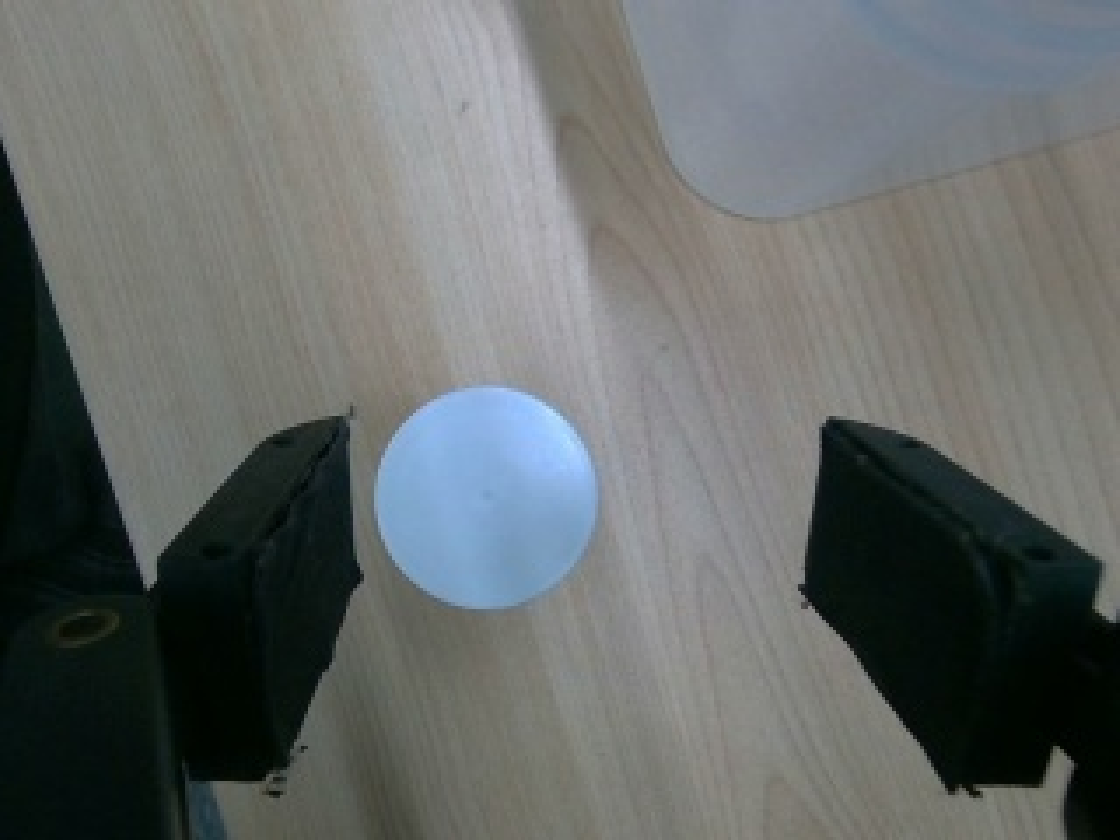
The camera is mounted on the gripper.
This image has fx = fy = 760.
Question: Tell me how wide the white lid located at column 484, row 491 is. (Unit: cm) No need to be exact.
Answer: 4

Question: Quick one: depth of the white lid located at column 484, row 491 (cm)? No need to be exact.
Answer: 14

